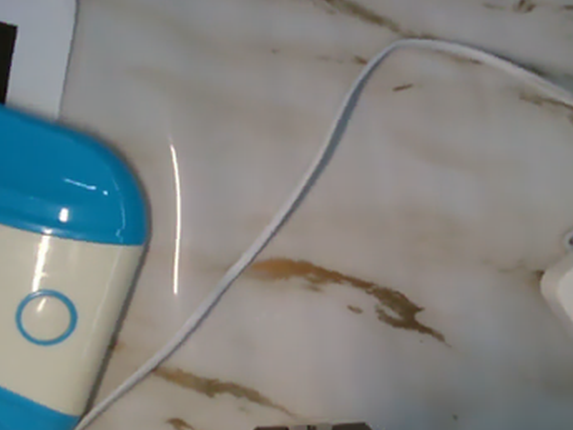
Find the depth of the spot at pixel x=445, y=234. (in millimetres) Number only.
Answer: 399
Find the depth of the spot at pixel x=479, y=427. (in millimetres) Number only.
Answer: 402
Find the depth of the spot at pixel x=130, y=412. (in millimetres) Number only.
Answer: 395
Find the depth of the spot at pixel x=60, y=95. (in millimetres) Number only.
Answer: 389
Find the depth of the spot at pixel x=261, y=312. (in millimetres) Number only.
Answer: 397
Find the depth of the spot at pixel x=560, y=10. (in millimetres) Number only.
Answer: 398
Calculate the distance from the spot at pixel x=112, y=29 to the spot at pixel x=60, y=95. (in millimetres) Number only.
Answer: 43
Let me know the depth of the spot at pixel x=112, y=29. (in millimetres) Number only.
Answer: 390
